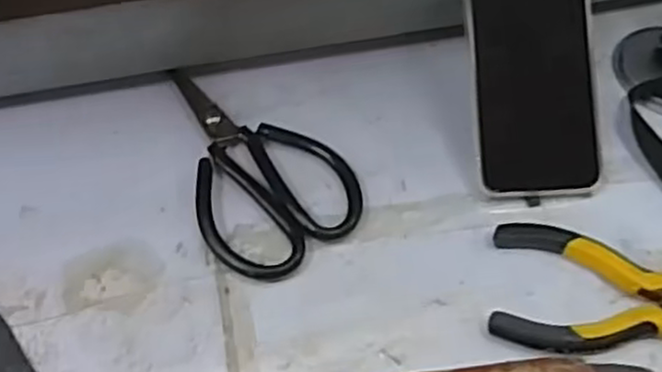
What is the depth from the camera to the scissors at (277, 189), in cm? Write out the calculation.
Opposite edges: (172, 79), (355, 175)
True size across the view ≈ 13.3 cm
Size in the image = √((355 − 172)² + (175 − 79)²) = 207 px
Focal length ≈ 720 px
Distance = focal length × true size ÷ size in the image = 720 × 13.3 ÷ 207 = 46.3 cm
